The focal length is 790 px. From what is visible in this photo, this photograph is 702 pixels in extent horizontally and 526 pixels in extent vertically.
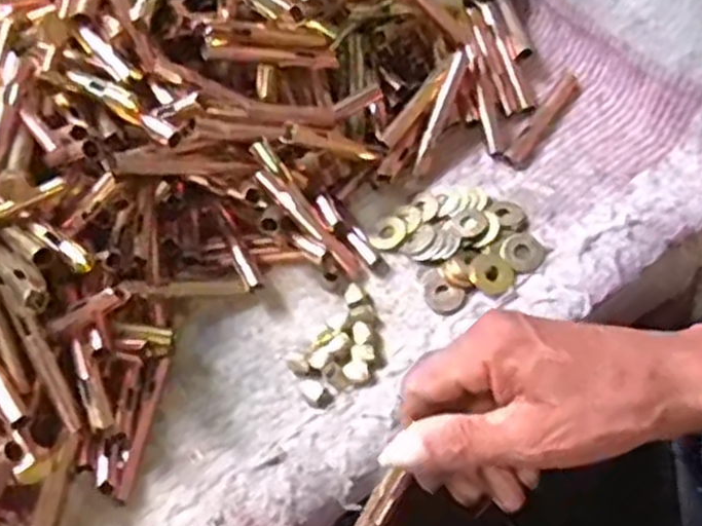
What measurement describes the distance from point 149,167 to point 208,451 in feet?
0.541

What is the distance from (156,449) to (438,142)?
26.3 centimetres

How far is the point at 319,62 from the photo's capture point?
1.678ft

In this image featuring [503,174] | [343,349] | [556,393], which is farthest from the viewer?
[503,174]

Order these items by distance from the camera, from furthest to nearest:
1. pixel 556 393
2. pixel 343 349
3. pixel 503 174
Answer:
pixel 503 174 > pixel 343 349 > pixel 556 393

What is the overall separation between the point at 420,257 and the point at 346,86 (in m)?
0.131

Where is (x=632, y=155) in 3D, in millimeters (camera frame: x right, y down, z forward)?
(186, -71, 519)

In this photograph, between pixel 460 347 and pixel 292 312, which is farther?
pixel 292 312

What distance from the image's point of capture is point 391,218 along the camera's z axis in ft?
1.683

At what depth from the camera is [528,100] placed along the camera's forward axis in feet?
1.800

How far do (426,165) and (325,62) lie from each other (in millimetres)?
93

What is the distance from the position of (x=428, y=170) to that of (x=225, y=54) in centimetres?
14.7

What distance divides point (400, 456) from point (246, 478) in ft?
0.389

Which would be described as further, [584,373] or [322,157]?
[322,157]

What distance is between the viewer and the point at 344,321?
467 mm

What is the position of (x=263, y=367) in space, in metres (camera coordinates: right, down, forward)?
(-0.051, 0.062, 0.470)

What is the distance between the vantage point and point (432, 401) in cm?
35.4

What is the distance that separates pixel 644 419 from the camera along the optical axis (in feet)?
1.042

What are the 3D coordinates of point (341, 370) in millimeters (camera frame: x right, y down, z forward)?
(-5, 61, 449)

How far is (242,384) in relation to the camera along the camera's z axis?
466 millimetres

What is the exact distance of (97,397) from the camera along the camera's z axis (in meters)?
0.420

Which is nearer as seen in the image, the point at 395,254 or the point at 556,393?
the point at 556,393

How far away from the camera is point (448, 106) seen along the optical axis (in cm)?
53.2
